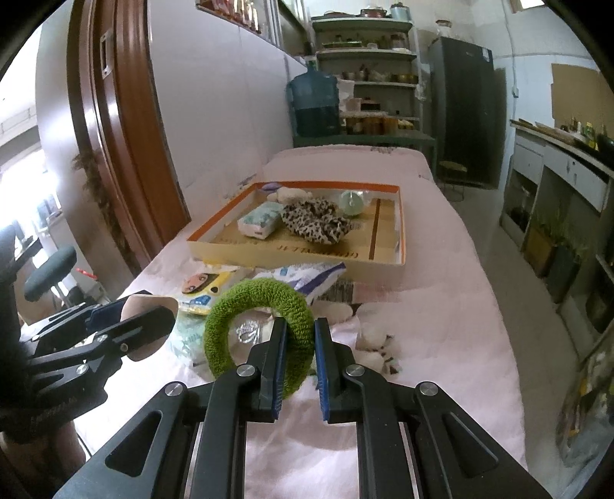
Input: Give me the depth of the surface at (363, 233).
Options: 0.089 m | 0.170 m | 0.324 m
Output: 0.324 m
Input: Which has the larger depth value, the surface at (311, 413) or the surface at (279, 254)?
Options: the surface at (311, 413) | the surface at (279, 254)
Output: the surface at (279, 254)
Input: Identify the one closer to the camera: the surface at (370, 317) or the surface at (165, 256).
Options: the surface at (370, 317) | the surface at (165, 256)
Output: the surface at (370, 317)
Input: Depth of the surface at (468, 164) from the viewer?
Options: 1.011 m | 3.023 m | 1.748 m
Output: 1.748 m
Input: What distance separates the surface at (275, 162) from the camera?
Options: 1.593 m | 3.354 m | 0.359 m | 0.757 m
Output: 0.757 m
